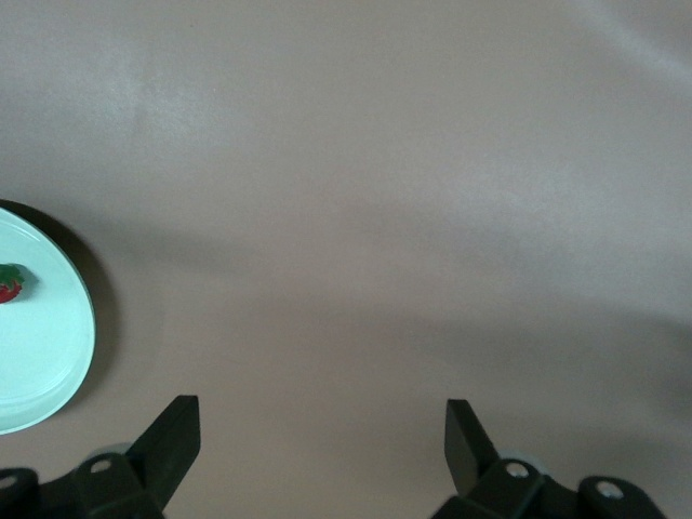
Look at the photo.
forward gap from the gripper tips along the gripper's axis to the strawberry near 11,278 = 6.4 inches
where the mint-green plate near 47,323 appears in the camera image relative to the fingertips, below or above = above
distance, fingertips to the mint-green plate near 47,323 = 11.9 inches
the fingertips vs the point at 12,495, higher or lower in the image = higher
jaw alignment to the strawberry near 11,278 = left 10.0 inches and up 1.5 inches
